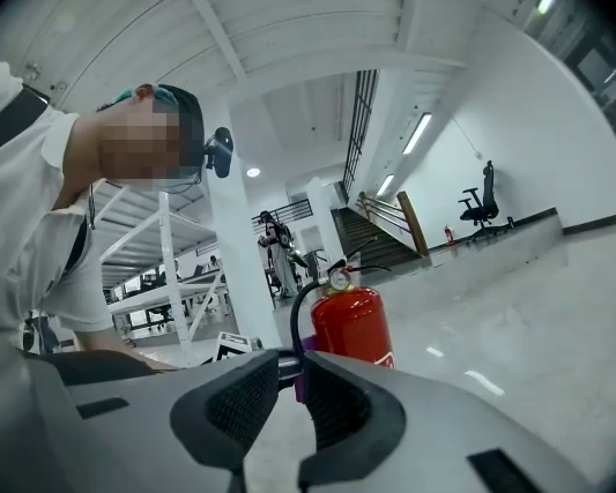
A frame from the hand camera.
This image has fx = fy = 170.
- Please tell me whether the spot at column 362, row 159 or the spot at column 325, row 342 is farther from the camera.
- The spot at column 362, row 159 is the farther one.
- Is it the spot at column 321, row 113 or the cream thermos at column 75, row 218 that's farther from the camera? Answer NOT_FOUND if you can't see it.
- NOT_FOUND
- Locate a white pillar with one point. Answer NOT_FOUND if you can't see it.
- column 237, row 258
